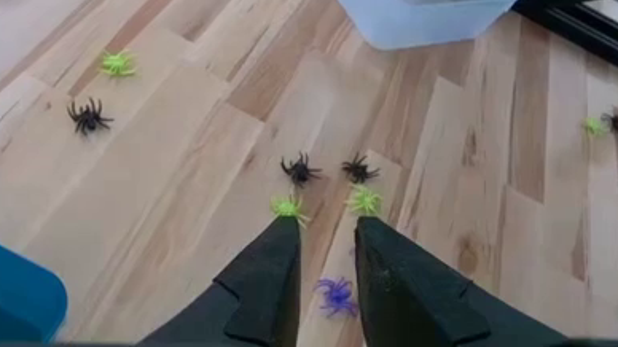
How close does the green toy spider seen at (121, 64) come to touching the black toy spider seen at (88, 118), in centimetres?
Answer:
3
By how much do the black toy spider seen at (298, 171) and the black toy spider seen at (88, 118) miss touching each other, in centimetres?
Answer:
13
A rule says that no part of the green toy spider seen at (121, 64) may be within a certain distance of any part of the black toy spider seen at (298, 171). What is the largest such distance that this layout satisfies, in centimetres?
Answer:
14
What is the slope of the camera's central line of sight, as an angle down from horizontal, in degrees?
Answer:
51
